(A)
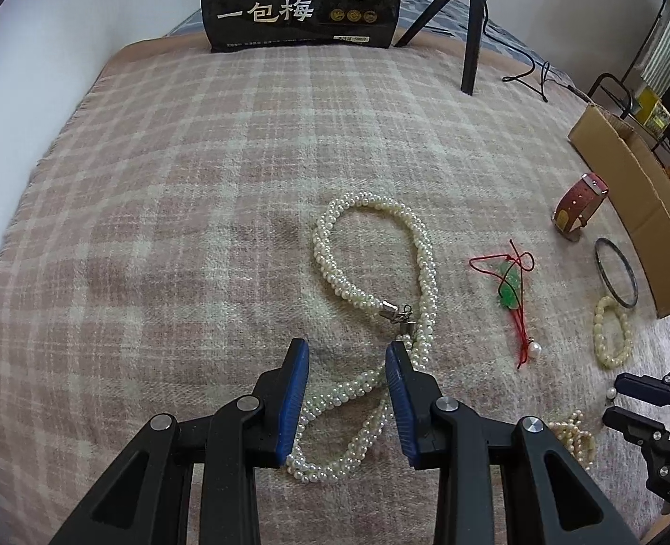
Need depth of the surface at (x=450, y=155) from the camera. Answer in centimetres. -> Somewhere near 19.9 centimetres.
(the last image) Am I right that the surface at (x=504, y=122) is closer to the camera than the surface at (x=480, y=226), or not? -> No
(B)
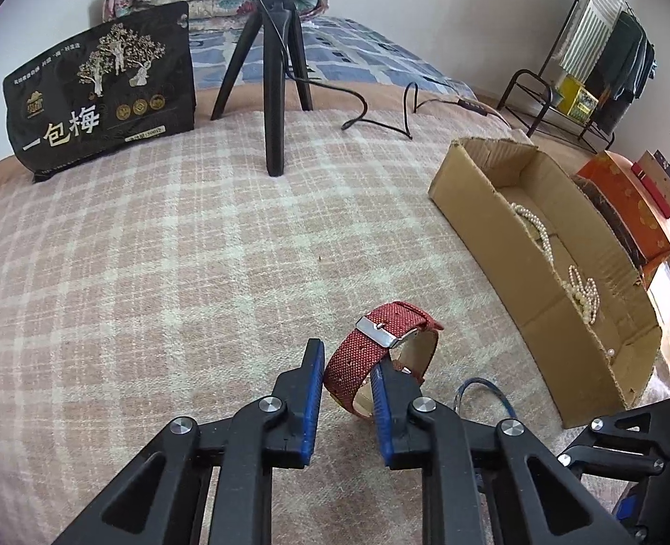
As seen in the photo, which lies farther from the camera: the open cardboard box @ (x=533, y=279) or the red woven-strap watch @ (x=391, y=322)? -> The open cardboard box, by depth.
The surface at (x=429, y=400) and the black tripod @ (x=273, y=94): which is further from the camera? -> The black tripod @ (x=273, y=94) lies farther out.
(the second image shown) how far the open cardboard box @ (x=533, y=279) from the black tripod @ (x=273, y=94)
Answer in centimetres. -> ~25.2 centimetres
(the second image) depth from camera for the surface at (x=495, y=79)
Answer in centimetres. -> Its depth is about 152.1 centimetres.
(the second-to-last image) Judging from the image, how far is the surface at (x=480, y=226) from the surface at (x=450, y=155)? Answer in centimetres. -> That's roughly 6.7 centimetres.
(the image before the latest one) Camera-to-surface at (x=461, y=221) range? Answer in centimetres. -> 17.1 centimetres from the camera.
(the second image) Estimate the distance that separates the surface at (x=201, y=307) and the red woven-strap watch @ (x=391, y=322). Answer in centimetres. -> ~11.7 centimetres
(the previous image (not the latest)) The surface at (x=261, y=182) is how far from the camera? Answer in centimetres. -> The camera is 16.8 centimetres from the surface at (x=261, y=182).
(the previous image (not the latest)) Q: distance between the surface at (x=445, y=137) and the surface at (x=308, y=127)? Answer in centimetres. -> 11.1 centimetres
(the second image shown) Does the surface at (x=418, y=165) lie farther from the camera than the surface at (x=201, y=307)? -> Yes
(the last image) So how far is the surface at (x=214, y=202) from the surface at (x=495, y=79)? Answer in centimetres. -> Roughly 223.3 centimetres.
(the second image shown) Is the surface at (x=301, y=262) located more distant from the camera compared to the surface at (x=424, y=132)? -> No
